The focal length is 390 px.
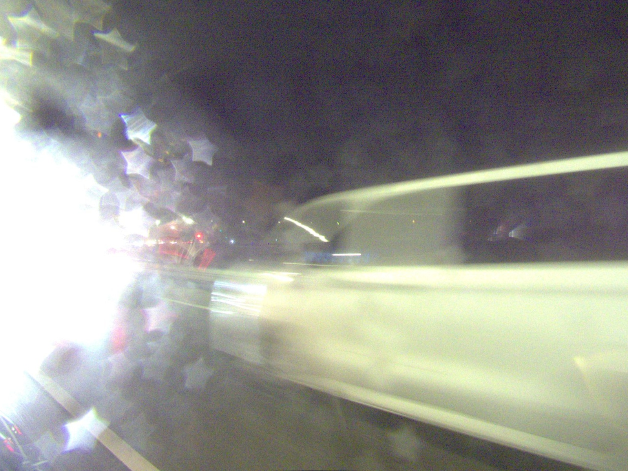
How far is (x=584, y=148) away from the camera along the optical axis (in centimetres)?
221

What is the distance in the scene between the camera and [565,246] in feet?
6.73

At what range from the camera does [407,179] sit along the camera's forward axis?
116 inches

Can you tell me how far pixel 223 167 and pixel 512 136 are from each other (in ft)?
5.92

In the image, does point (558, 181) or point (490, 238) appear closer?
point (558, 181)

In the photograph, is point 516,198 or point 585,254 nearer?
point 585,254

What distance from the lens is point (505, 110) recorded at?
2.25 metres

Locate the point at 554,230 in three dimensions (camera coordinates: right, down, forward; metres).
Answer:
(1.34, -0.03, 2.16)

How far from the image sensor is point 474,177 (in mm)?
2603

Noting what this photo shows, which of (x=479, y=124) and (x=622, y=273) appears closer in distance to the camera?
(x=622, y=273)

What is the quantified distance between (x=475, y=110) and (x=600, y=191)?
31.8 inches

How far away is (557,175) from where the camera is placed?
2.25 meters

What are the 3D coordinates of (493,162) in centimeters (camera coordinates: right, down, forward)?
(117, -46, 254)

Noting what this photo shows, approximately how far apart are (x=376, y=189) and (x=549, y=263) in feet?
4.09

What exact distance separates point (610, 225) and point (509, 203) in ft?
2.64

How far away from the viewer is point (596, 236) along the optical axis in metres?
2.02

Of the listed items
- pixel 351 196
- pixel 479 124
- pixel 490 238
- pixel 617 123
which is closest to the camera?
pixel 617 123

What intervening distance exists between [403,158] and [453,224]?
64 cm

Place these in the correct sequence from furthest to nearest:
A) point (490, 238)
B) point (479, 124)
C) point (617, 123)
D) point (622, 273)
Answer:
point (490, 238) > point (479, 124) > point (617, 123) > point (622, 273)

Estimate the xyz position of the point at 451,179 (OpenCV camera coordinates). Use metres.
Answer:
(0.96, -0.38, 2.70)

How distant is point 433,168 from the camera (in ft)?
8.90

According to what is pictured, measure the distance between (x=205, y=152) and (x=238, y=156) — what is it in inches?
11.8

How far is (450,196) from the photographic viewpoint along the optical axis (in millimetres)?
2658
